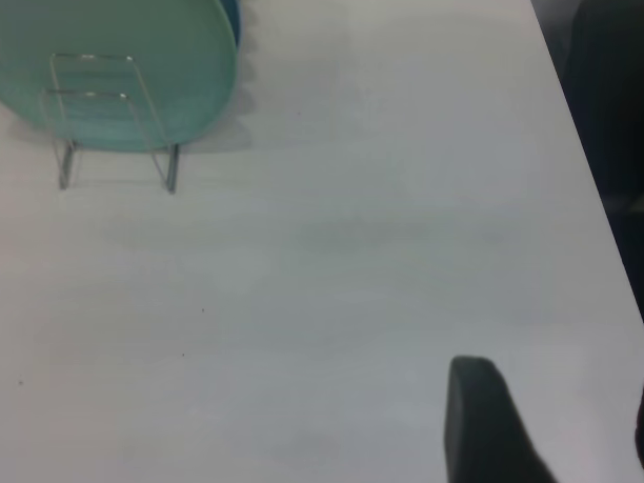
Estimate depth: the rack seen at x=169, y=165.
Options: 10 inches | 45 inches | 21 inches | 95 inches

21 inches

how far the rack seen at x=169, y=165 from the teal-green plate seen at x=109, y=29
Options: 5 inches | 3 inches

5 inches

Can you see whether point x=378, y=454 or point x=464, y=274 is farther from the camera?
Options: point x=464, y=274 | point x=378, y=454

point x=464, y=274

